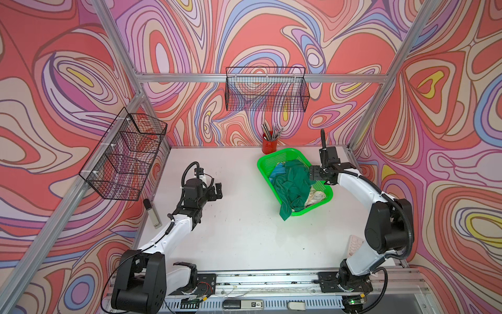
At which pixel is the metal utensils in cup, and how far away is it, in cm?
(271, 136), 118.1 cm
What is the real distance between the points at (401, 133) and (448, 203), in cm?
34.2
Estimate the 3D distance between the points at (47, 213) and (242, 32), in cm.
91.9
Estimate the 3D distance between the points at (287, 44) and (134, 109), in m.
0.748
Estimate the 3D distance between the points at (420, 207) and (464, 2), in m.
0.703
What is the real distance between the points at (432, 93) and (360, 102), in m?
0.360
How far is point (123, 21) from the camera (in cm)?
75.9
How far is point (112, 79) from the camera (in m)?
0.789
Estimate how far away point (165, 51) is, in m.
0.854
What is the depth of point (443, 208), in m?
0.668
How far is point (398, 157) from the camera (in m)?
0.869
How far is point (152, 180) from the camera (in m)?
1.089
